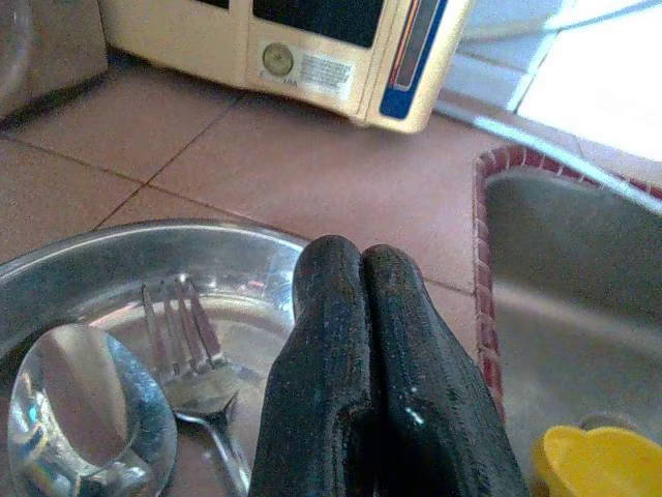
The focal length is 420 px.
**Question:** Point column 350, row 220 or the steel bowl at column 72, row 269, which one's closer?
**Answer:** the steel bowl at column 72, row 269

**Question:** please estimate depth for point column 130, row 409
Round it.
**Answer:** 13 cm

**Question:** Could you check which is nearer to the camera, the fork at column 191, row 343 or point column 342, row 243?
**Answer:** point column 342, row 243

